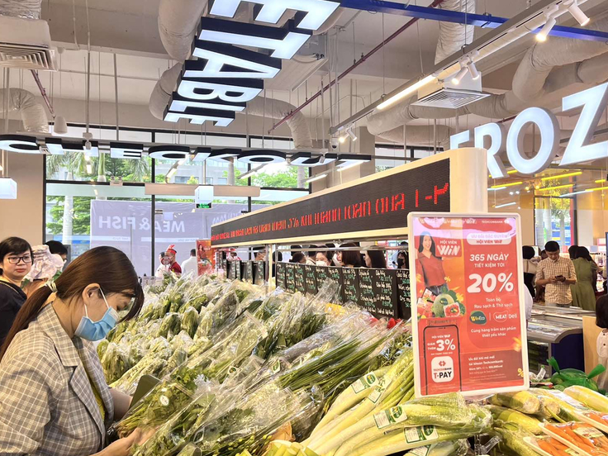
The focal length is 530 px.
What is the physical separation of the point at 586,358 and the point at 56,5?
26.0 feet

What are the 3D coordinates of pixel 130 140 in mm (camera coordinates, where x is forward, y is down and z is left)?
(13356, -2204, 4330)

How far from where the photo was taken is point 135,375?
244 cm

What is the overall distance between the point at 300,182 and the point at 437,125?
390 centimetres

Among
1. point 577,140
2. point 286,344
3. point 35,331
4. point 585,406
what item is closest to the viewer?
point 585,406

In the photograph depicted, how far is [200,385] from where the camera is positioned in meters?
1.75

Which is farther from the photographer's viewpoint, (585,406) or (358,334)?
(358,334)

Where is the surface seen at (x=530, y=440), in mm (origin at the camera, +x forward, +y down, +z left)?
(1266, 510, -544)

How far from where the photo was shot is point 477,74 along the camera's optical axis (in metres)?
5.33

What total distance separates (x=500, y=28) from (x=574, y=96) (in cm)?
209

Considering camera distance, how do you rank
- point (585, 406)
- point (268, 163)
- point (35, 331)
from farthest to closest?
point (268, 163), point (35, 331), point (585, 406)

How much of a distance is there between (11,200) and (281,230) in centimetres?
1039

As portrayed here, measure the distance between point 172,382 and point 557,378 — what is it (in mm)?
1329

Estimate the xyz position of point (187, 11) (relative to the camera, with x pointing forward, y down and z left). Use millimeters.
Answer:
(5672, -2317, 1248)

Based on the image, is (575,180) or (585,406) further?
(575,180)

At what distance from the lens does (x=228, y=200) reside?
49.5ft

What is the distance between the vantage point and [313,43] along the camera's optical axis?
7801 millimetres

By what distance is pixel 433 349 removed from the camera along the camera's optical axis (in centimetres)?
147

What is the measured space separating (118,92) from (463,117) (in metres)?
8.05

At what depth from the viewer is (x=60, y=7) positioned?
743 cm

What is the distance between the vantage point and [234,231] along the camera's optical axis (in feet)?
21.3

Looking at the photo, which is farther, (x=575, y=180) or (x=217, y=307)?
(x=575, y=180)

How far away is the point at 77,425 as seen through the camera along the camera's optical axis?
1723 mm
